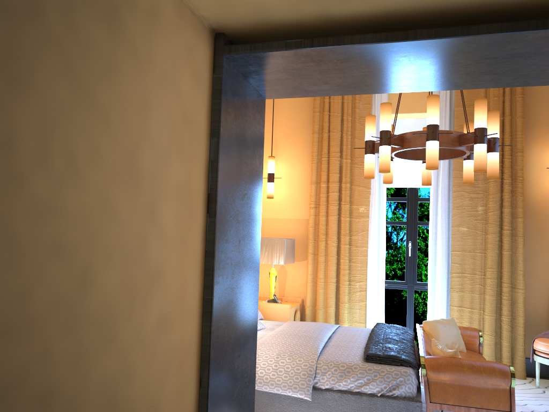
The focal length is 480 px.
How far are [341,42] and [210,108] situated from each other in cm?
55

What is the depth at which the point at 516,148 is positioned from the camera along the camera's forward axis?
5.30m

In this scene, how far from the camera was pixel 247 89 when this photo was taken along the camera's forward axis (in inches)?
83.7

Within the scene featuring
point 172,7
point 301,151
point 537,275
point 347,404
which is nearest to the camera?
point 172,7

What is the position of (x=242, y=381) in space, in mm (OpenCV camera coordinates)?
(-144, 743, 2140)

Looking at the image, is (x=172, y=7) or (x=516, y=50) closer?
(x=172, y=7)

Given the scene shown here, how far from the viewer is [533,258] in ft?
17.5

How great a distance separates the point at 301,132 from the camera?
20.1 ft

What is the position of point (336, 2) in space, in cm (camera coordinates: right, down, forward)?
(21, -71, 159)

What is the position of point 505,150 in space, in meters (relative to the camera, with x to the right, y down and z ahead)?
(2.57, -0.73, 5.29)

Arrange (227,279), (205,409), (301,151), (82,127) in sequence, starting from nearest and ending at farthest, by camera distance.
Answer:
(82,127), (205,409), (227,279), (301,151)

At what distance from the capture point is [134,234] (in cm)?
134

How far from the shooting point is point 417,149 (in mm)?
4170

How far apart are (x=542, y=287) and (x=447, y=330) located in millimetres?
1560

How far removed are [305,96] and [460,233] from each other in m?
3.74

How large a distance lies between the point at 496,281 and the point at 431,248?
0.77 m

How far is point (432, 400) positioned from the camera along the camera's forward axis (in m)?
3.38

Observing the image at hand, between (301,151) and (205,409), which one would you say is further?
(301,151)

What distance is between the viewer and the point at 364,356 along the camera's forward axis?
11.5ft

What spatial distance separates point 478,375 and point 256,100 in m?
2.43

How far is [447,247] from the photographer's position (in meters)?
5.45

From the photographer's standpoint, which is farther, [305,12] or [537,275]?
[537,275]

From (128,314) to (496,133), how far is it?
296cm
